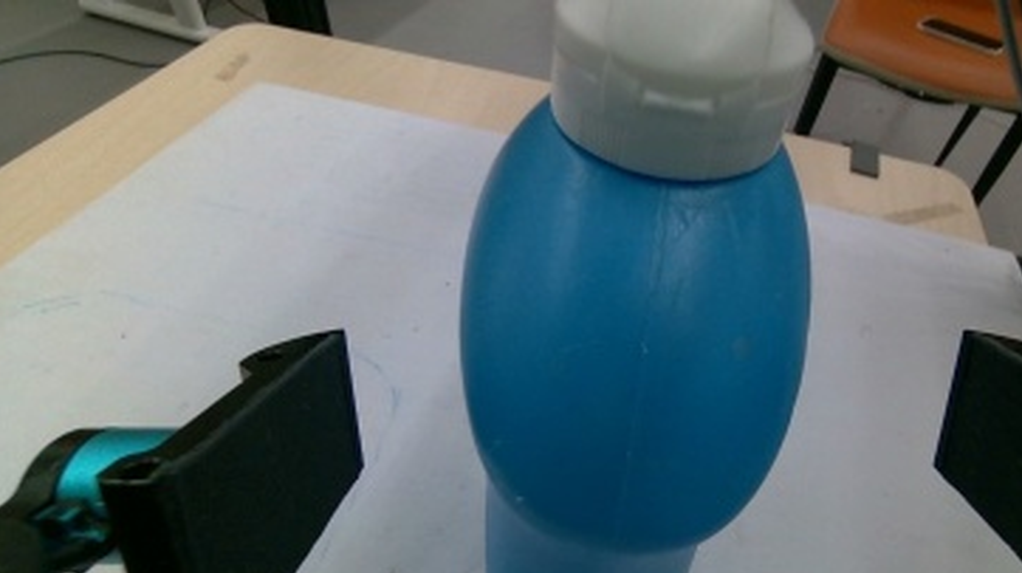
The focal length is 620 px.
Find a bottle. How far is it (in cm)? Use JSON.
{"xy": [636, 309], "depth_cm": 7.5}
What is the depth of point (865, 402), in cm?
28.4
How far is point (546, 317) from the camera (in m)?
0.08
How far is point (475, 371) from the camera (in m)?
0.08
